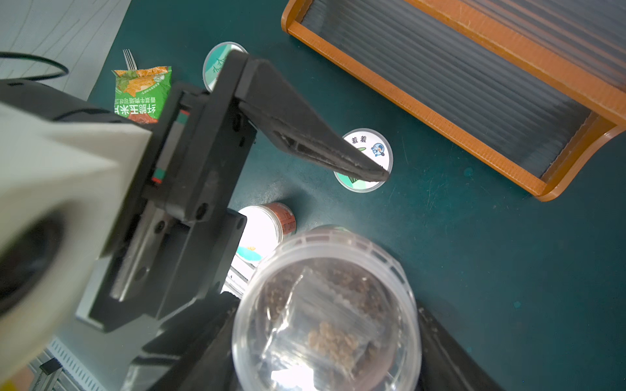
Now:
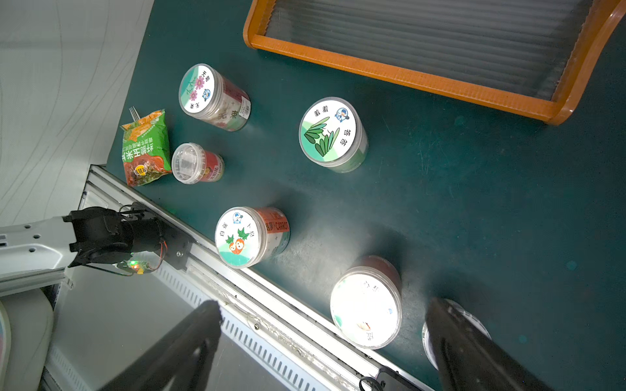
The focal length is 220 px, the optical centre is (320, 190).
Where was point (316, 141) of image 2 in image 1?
hidden
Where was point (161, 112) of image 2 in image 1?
[167, 70]
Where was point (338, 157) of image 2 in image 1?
[367, 188]
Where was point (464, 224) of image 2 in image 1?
[449, 258]
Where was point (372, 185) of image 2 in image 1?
[381, 207]
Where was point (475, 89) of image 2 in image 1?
[489, 150]
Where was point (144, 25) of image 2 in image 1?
out of view
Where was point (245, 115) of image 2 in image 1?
hidden
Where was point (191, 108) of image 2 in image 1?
hidden
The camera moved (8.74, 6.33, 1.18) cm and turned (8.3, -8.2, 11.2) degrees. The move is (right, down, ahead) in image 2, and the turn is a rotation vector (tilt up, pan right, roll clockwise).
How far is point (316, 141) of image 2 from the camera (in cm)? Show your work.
Same point in image 1: hidden, so can't triangulate
Estimated depth ≈ 29.2 cm
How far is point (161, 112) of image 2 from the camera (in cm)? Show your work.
Same point in image 1: (167, 70)
Lens distortion: small, but non-square pixels can throw off triangulation
Estimated depth ≈ 49.0 cm
